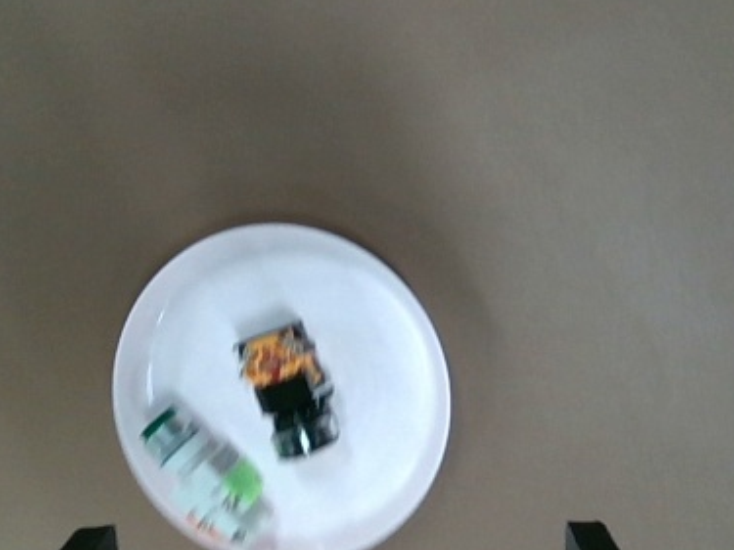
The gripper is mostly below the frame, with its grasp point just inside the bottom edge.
### how about the white plate @ [245, 278], up or down from the gripper's centerline in the gripper cam?
up

### In the direction the gripper is pointing, how far off is the white plate @ [245, 278]? (in centimetres) Round it. Number only.
25

### is the gripper right of the white plate @ [245, 278]
Return a boolean.
True

